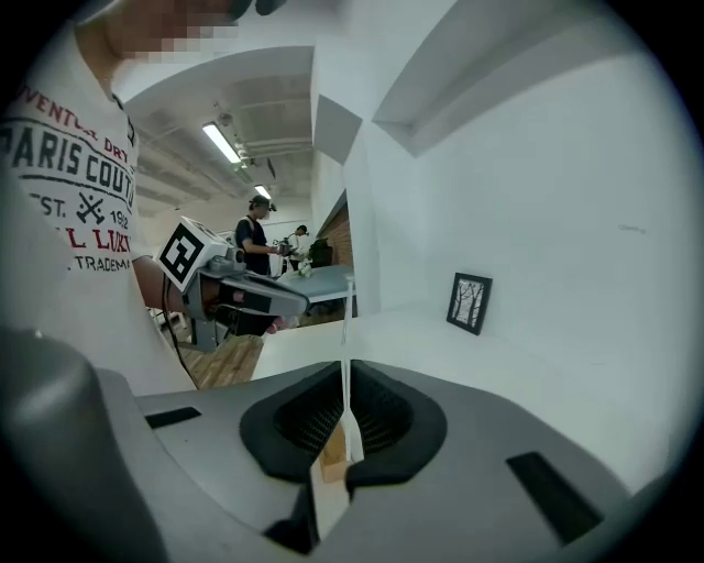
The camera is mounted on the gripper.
Q1. How much farther off is the point at (391, 227) than the point at (441, 368) in cm? Roughly is fine.
A1. ~26 centimeters.

Q2. Less than 30 centimeters from the camera: is that where the point at (442, 229) is? (Y/N)
A2. N.

Q3. Work out how far the point at (441, 368) is from the point at (400, 217). Answer in cm. Roughly is fine.
A3. ~49 centimeters.

Q4. Please report the distance between the lens and the point at (245, 157). Answer in cm. Roughly is fine.
A4. ~219 centimeters.

Q5. Give me the depth of the point at (386, 234). Answer in cm. Roughly is fine.
A5. ~56 centimeters.

Q6. How far is the point at (400, 217) from me, looking through this camera in cm? Roughly is fine.
A6. ~56 centimeters.

Q7. Quick check: how far is the point at (442, 229) from the point at (455, 186) in cm? Roughly is fine.
A7. ~14 centimeters.

Q8. How much distance separates the camera from the point at (455, 186) in cm? Roughly is fine.
A8. ~40 centimeters.

